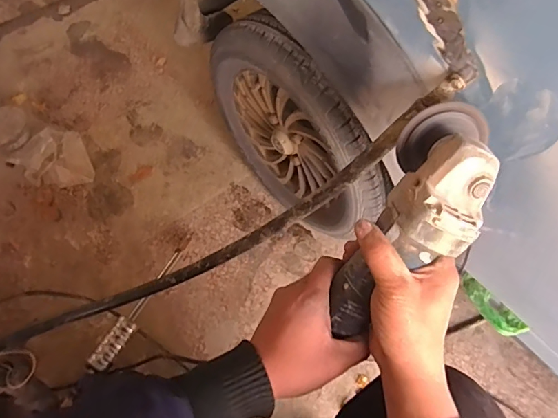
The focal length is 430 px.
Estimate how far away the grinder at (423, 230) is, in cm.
39.2
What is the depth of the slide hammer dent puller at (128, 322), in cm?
89.6
